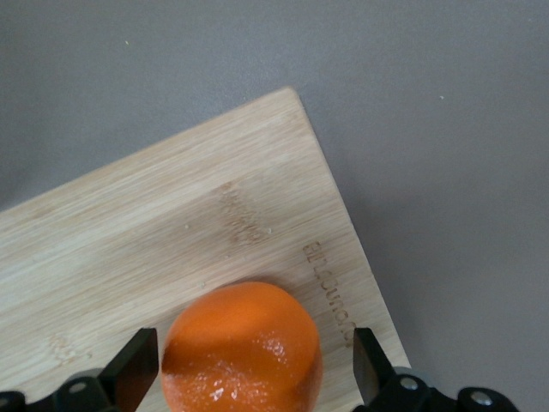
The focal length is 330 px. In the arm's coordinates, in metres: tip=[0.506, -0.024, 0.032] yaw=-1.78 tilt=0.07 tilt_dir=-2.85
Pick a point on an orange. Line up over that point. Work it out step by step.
Orange: pixel (243, 347)
Spot straight below the gripper: (256, 335)
Error right in the image ~ -0.005 m
Error up in the image ~ 0.008 m (as if seen from straight overhead; perspective puts the point's pixel below the landing spot)
Image right, in the arm's axes = (cos(yaw), sin(yaw)) = (cos(-1.78), sin(-1.78)) = (-0.208, -0.978)
Image up, in the arm's axes = (-sin(yaw), cos(yaw)) = (0.978, -0.208)
Move = error right * image right + error up * image up = -0.005 * (-0.208, -0.978) + 0.008 * (0.978, -0.208) = (0.009, 0.003) m
Goal = tip + move = (0.506, -0.024) + (0.009, 0.003) = (0.515, -0.021) m
Length of the move = sqrt(0.009**2 + 0.003**2) = 0.009 m
Lined up before the move (within 0.02 m)? 0.009 < 0.02, so yes
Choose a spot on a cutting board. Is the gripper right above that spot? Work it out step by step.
Cutting board: pixel (232, 201)
Spot straight below the gripper: (256, 335)
Error right in the image ~ -0.012 m
Error up in the image ~ 0.064 m
Image right, in the arm's axes = (cos(yaw), sin(yaw)) = (cos(-1.78), sin(-1.78)) = (-0.208, -0.978)
Image up, in the arm's axes = (-sin(yaw), cos(yaw)) = (0.978, -0.208)
Move = error right * image right + error up * image up = -0.012 * (-0.208, -0.978) + 0.064 * (0.978, -0.208) = (0.065, -0.002) m
Goal = tip + move = (0.506, -0.024) + (0.065, -0.002) = (0.571, -0.026) m
Length of the move = sqrt(0.065**2 + (-0.002)**2) = 0.065 m
Lined up (within 0.02 m)? 0.065 >= 0.02, so no
